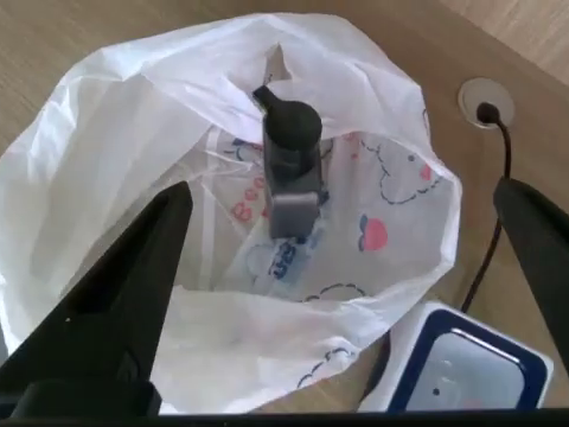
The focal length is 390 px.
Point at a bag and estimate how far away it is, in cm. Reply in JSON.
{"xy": [147, 123], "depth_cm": 31.0}
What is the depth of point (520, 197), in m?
0.107
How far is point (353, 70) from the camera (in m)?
0.276
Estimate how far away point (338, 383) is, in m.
0.300
